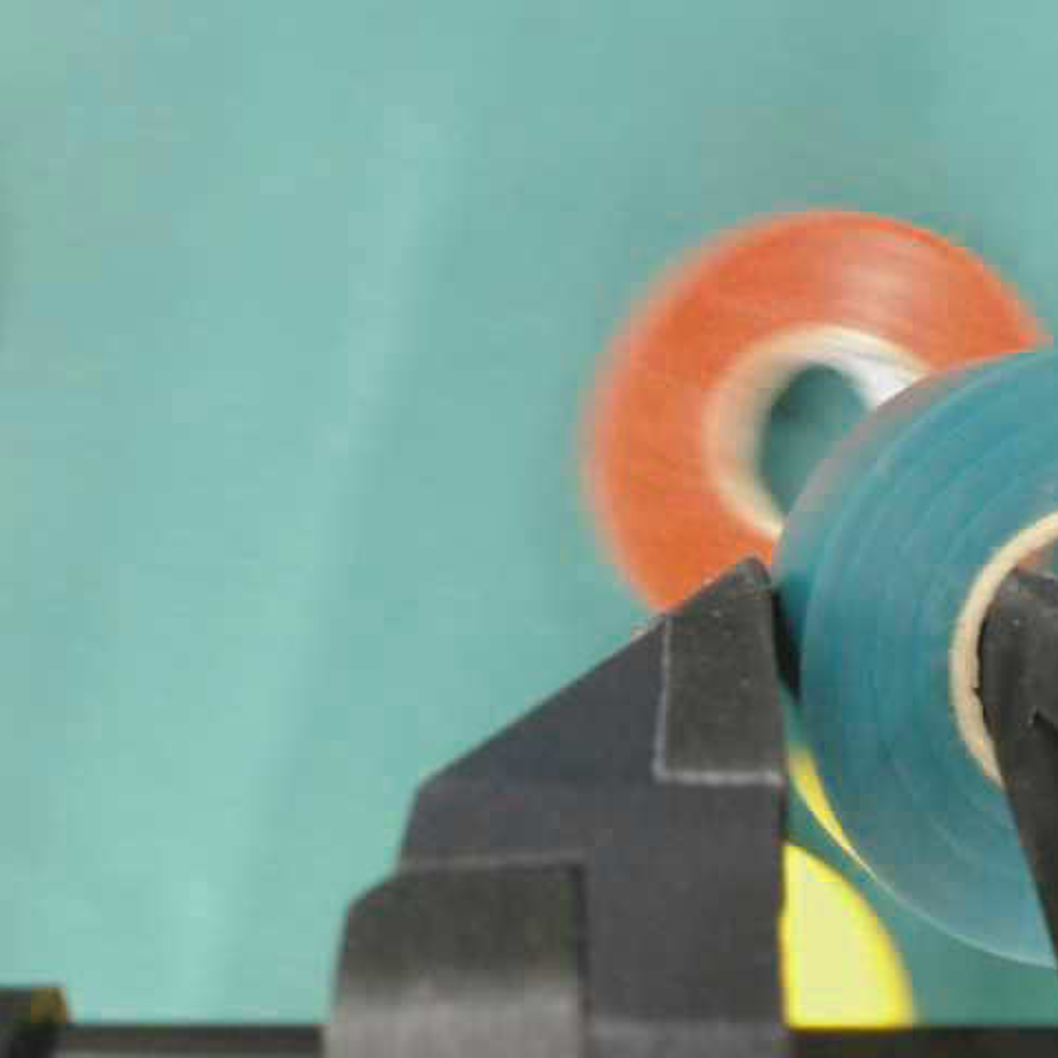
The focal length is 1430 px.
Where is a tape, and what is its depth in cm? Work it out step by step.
Position in the image: (873, 298)
Edges: (597, 514), (941, 238)
Apparent size = √((941 − 597)² + (514 − 238)²) = 441 px
Physical size ≈ 7.1 cm
Distance = focal length × physical size ÷ apparent size = 1430 × 7.1 ÷ 441 = 23.0 cm
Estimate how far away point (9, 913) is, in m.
0.225
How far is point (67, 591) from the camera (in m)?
0.228
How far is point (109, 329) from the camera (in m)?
0.231
